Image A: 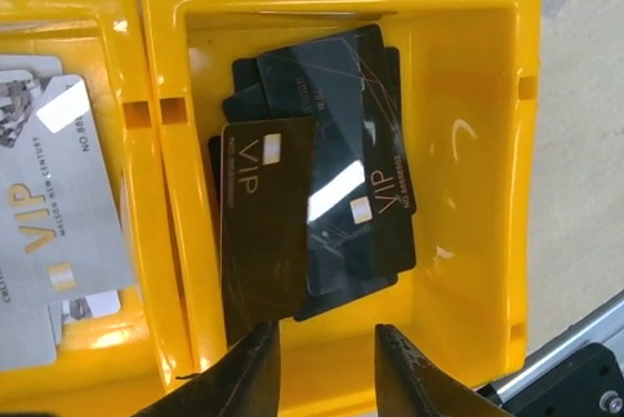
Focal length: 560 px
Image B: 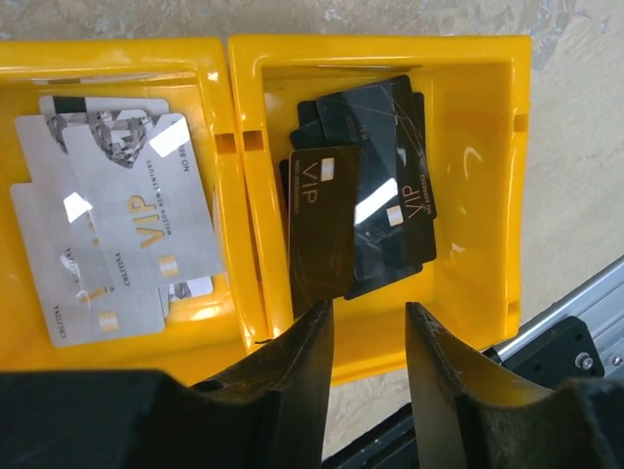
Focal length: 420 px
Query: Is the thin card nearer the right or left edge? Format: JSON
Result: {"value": "left"}
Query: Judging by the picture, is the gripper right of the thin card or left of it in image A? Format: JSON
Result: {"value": "right"}
